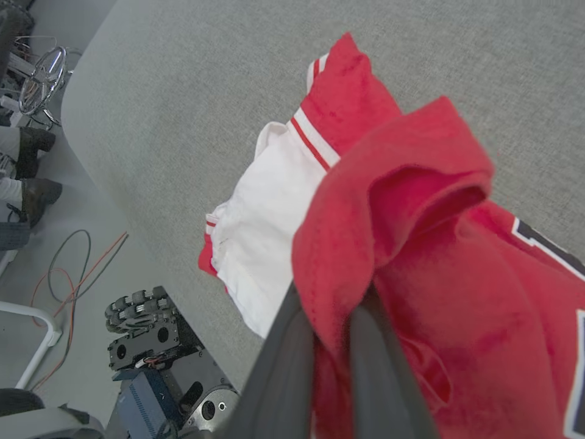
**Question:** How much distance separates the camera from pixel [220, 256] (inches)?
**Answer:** Maybe 8.6 in.

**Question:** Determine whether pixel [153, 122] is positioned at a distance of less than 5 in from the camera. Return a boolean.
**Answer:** false

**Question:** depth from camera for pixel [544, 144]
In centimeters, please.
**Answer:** Close to 14.0 cm.

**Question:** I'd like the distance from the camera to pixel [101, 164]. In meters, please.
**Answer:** Looks like 0.359 m.

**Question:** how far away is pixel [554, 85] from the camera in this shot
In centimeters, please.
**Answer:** The depth is 14.3 cm.

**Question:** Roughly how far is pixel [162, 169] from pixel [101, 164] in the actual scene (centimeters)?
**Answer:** Roughly 11.9 cm.

